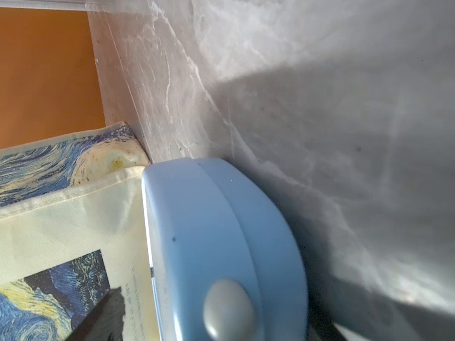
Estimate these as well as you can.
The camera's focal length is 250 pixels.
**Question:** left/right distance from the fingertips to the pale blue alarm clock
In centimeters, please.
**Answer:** Right: 0.5 centimeters

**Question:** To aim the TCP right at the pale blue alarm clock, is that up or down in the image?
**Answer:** Up

